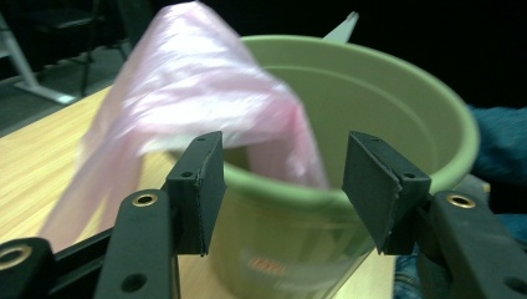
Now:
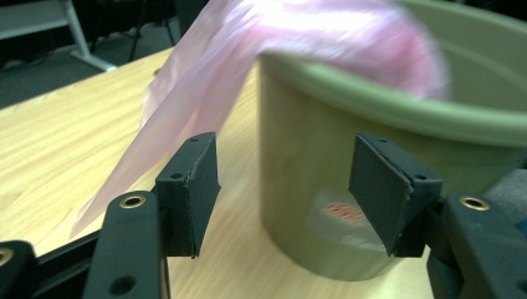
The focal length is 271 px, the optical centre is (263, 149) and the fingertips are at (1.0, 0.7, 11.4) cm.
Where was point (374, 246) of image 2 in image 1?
[304, 287]
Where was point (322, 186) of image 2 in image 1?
[243, 246]
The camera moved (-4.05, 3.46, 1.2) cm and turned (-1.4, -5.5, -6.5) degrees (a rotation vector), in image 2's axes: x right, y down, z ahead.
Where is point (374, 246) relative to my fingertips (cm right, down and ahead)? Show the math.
In image 1: (304, 287)
Lens distortion: small
Corrected for the turn = (304, 287) rotated by (1.4, 5.5, 6.5) degrees = (315, 286)
Disparity in x = 315 − 374 = -59 px
Pixels from centre = 315 − 263 = 52 px
Depth = (focal length × move right − pixels from centre × move ahead) ÷ disparity = (271 × (-4.05) − 52 × 1.2) ÷ (-59) = (-1097.55 − 62.4) ÷ (-59) = -1159.95 ÷ (-59) = 19.7 cm
Right of the camera = (x − centre x) × depth ÷ focal length = (374 − 263) × 19.7 ÷ 271 = 8.1 cm
Down from the camera = (y − centre y) × depth ÷ focal length = (246 − 149) × 19.7 ÷ 271 = 7.1 cm
From the fingertips = (right, down, depth) − fingertips = (8.1, 7.1, 19.7) − (1.0, 0.7, 11.4) = (7.1, 6.4, 8.3) cm
Between the fingers? no
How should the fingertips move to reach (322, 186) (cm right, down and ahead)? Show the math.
In image 1: (243, 246)
Lens distortion: small
Corrected for the turn = (243, 246) rotated by (1.4, 5.5, 6.5) degrees = (259, 237)
Disparity in x = 259 − 322 = -63 px
Pixels from centre = 259 − 263 = -4 px
Depth = (focal length × move right − pixels from centre × move ahead) ÷ disparity = (271 × (-4.05) − (-4) × 1.2) ÷ (-63) = (-1097.55 − (-4.8)) ÷ (-63) = -1092.75 ÷ (-63) = 17.3 cm
Right of the camera = (x − centre x) × depth ÷ focal length = (322 − 263) × 17.3 ÷ 271 = 3.8 cm
Down from the camera = (y − centre y) × depth ÷ focal length = (186 − 149) × 17.3 ÷ 271 = 2.4 cm
From the fingertips = (right, down, depth) − fingertips = (3.8, 2.4, 17.3) − (1.0, 0.7, 11.4) = (2.8, 1.7, 5.9) cm
Between the fingers? no
